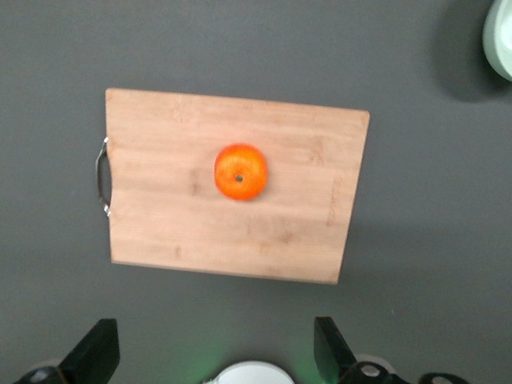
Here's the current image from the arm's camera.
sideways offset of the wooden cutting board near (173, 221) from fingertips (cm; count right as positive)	-8
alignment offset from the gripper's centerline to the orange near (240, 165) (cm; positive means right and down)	1, -10
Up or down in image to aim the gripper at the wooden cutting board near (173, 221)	up
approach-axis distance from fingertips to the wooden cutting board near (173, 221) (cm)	31
